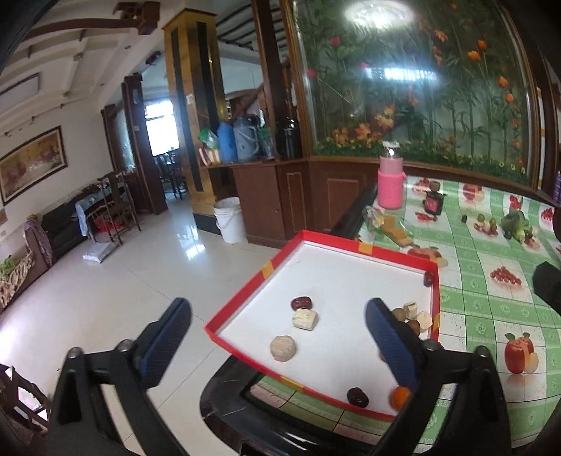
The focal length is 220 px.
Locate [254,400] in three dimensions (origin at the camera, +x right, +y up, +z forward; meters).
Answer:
(-0.025, -0.170, 0.177)

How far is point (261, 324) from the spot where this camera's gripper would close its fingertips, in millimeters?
157

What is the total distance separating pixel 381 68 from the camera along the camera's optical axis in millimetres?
943

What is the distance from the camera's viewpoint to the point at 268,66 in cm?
123.8

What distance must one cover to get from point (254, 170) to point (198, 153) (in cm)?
69.9

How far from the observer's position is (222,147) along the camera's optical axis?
1636mm

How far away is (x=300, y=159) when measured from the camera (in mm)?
1471

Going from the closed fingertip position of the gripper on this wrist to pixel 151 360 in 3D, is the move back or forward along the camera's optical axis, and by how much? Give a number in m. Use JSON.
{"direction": "back", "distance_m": 0.069}

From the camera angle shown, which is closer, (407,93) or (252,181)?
(407,93)

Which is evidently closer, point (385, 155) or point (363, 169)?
point (385, 155)

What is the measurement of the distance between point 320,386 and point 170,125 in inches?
212.29

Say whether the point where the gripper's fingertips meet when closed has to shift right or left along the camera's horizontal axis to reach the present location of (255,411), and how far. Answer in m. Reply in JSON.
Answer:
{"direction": "left", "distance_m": 0.023}

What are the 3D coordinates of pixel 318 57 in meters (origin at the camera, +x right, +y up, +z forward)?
(0.282, 1.270, 1.110)

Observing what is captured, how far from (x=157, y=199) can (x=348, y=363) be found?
148.00 inches

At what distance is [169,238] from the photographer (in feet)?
7.650

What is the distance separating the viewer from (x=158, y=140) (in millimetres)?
3911

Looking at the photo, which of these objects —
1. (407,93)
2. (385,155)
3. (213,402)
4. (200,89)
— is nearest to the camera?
(213,402)

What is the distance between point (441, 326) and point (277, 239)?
159.7 cm

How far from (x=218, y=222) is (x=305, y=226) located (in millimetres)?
822

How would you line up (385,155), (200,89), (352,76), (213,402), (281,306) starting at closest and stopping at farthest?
(213,402) → (281,306) → (385,155) → (352,76) → (200,89)

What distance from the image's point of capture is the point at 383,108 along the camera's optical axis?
1.087 meters

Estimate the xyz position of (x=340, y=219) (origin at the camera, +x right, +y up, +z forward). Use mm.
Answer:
(164, 46, 551)

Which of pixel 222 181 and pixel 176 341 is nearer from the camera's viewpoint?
pixel 176 341

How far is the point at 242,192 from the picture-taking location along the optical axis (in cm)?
172.9

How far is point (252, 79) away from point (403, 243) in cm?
516.8

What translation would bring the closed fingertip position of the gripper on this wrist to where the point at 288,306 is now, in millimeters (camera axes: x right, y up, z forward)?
(14, -61, 158)

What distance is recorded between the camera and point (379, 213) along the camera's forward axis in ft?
1.463
